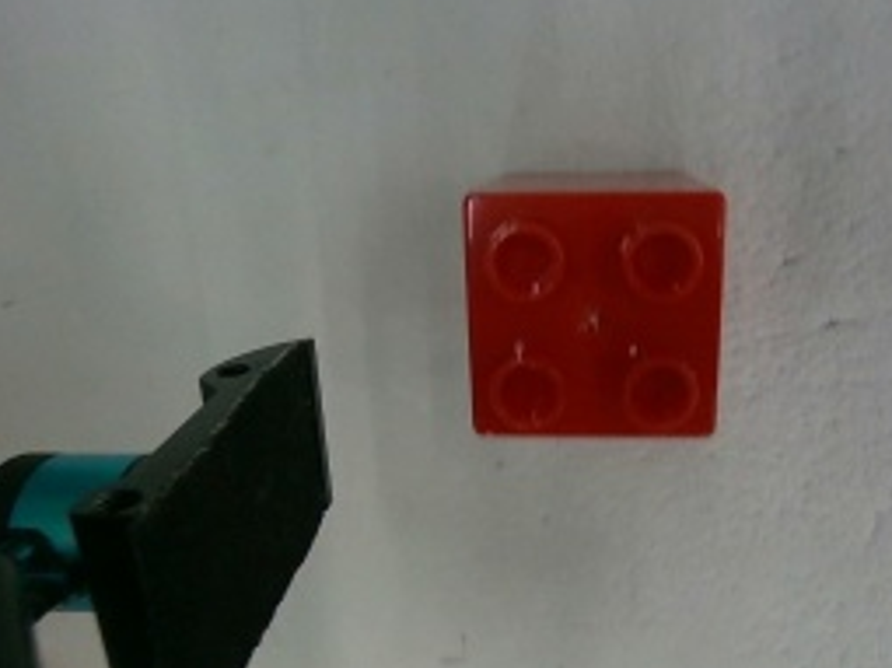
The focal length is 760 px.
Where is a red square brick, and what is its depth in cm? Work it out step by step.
Location: (596, 309)
Endpoints: (470, 313), (722, 313)
Span in pixels = 722 − 470 = 252 px
Real span ≈ 3.0 cm
Depth = focal length × real span ÷ span in pixels = 760 × 3.0 ÷ 252 = 9.0 cm
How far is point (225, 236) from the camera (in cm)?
13.7
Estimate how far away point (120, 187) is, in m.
0.135
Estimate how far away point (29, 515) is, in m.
0.074
